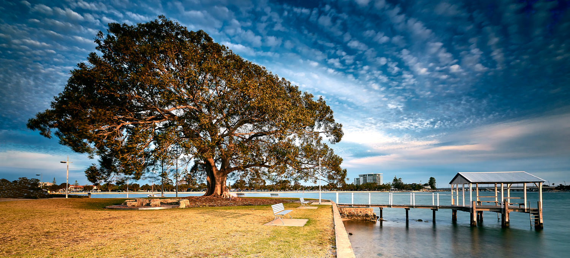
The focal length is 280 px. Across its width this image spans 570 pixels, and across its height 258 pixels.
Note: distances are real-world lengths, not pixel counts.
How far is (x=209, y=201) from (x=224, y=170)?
363 cm

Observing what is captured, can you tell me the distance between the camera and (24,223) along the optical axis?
408 inches

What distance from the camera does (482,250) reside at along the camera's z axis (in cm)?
1559

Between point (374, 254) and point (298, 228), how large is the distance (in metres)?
6.04

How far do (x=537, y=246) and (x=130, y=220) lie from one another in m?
24.3

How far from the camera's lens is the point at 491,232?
21750mm

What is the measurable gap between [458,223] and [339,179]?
13.5 meters

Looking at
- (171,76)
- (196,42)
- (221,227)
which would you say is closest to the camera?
(221,227)

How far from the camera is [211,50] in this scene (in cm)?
2138

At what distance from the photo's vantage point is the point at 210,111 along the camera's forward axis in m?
19.1

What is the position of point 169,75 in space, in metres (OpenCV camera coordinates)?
(-7.48, -3.48, 18.02)

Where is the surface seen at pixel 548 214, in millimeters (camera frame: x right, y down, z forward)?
(39680, 12770, 41906)

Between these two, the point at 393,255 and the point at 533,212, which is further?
the point at 533,212

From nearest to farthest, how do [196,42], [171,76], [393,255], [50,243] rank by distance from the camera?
[50,243] < [393,255] < [171,76] < [196,42]

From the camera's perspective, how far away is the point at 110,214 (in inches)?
550

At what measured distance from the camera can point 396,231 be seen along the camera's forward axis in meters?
21.5

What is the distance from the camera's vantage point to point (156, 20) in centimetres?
2059

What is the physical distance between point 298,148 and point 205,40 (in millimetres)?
11271

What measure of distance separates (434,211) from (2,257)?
29388mm

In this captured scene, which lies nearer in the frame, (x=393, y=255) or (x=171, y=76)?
(x=393, y=255)

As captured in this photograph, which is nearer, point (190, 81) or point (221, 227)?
point (221, 227)

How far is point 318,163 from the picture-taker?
23.0 meters

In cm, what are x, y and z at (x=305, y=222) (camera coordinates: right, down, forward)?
(82, 370, 1110)
